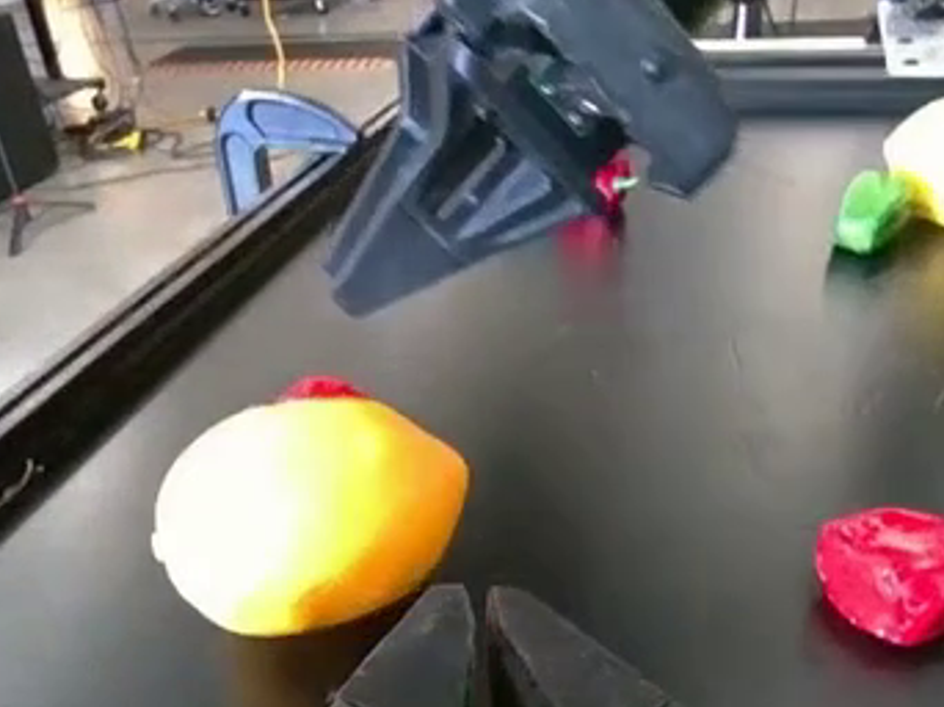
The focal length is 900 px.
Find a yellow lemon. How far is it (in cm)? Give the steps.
Position in the image: (307, 506)
Opposite edges: (155, 516), (459, 516)
Size in the image = 459 - 155 = 304 px
Actual size ~ 7.6 cm
Distance = focal length * actual size / size in the image = 900 * 7.6 / 304 = 22.5 cm
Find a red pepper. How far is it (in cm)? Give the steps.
Position in the image: (898, 556)
Opposite edges: (900, 508), (932, 637)
Size in the image = sqrt((932 - 900)**2 + (637 - 508)**2) = 133 px
Actual size ~ 3.2 cm
Distance = focal length * actual size / size in the image = 900 * 3.2 / 133 = 21.7 cm
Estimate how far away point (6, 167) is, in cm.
316.9
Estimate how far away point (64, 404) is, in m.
0.330
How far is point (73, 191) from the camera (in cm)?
322.4
